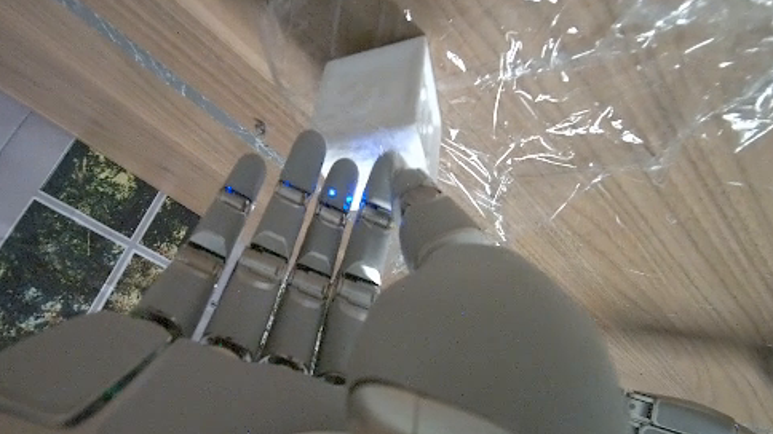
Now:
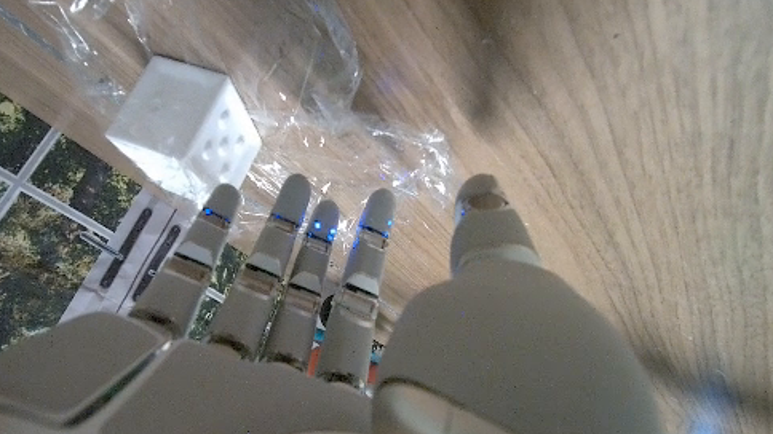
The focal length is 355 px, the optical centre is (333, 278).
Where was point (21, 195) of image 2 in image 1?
[134, 256]
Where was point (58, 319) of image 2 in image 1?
hidden
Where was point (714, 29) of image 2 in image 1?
out of view
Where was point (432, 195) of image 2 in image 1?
[650, 180]
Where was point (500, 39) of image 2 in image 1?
out of view
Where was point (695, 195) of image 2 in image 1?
out of view
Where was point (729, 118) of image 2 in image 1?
out of view
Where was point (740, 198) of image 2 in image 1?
out of view
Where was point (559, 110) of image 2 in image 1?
out of view
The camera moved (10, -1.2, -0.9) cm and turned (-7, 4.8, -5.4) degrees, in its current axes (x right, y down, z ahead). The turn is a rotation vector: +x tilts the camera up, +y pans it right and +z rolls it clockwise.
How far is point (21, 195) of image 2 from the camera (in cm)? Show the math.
Same point in image 1: (134, 256)
Lens distortion: small
Without the rotation = (134, 256) rotated by (7, -4.8, 5.4) degrees = (94, 188)
Shift in x = 94 - 21 = 73 px
Pixels from centre = 94 - 333 = -239 px
Depth = (focal length · move right - pixels from centre · move ahead) / shift = (355 · 10 - (-239) · (-0.9)) / 73 = (3550 - 215.1) / 73 = 3334.9 / 73 = 45.7 cm
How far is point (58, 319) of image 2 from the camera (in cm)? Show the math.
Same point in image 1: hidden, so can't triangulate
Depth ≈ 48.1 cm
